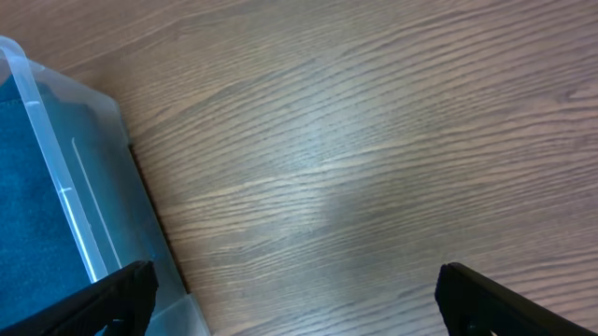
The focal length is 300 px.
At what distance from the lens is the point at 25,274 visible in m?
0.364

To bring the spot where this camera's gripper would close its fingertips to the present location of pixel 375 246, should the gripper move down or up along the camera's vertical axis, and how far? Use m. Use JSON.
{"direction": "down", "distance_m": 0.057}

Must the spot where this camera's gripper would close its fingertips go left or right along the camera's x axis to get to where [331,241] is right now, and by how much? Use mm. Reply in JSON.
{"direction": "right", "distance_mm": 41}

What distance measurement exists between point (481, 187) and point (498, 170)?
0.025 meters

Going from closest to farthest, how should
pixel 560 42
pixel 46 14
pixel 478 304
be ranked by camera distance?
pixel 478 304 → pixel 560 42 → pixel 46 14

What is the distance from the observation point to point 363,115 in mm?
348

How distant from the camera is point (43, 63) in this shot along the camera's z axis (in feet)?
1.347

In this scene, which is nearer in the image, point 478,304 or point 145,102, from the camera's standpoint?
point 478,304

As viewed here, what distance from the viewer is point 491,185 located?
327 millimetres

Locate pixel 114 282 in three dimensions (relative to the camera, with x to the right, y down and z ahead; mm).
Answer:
(-46, 29, 76)

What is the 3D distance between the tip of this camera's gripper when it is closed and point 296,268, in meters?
0.276

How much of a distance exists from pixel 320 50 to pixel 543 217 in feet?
1.002

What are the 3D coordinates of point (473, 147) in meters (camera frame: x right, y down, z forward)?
(0.194, -0.022, 0.330)

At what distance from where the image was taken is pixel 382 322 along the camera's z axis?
34.3 centimetres

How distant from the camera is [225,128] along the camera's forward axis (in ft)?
1.221

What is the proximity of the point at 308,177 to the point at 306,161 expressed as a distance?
0.78 inches

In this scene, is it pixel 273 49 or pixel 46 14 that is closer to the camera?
pixel 273 49

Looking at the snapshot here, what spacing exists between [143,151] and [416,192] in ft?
1.108

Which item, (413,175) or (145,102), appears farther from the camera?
(145,102)

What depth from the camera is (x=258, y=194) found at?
1.198ft

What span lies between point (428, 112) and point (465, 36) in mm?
93

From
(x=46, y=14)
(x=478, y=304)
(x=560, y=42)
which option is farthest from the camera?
(x=46, y=14)

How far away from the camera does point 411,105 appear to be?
34.0 cm

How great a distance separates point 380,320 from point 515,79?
1.000 ft

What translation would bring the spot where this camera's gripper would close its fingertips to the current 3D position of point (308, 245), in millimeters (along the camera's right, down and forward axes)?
(15, 57, 261)

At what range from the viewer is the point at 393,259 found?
34.2 centimetres

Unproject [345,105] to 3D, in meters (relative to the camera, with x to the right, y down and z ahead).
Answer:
(0.057, -0.070, 0.351)
